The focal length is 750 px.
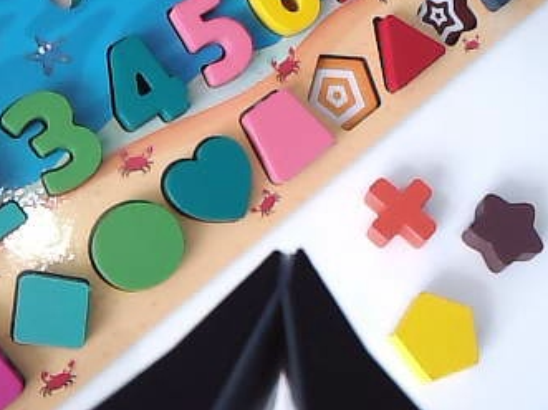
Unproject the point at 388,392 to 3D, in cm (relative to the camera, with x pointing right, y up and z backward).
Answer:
(1.2, -1.9, -7.8)

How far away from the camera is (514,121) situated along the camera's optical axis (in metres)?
0.356

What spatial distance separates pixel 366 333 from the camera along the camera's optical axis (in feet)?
1.016

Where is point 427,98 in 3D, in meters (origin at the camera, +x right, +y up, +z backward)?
(0.073, 0.051, -0.351)

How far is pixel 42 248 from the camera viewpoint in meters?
0.287

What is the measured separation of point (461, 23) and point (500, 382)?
0.564ft

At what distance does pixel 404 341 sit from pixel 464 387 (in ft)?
0.107

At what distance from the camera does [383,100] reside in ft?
1.126

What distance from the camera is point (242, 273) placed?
1.024 feet

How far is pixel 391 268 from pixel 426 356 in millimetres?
41

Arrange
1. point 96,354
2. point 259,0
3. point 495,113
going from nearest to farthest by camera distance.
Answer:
point 96,354, point 259,0, point 495,113

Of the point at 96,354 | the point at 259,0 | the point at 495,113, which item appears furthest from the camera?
the point at 495,113

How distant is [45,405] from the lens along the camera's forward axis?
0.284 m

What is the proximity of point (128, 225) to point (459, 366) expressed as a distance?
0.460ft

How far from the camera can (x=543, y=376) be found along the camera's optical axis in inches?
12.26

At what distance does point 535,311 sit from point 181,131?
0.169 meters

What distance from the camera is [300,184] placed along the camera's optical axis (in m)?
0.323

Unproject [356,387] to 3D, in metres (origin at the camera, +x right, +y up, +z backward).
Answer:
(0.009, -0.019, -0.079)

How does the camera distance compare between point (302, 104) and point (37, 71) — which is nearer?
point (37, 71)

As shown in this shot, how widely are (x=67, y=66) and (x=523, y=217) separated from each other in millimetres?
201

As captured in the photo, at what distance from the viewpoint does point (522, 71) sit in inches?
14.47

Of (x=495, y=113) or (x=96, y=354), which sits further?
(x=495, y=113)

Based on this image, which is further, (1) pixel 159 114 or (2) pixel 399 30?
(2) pixel 399 30
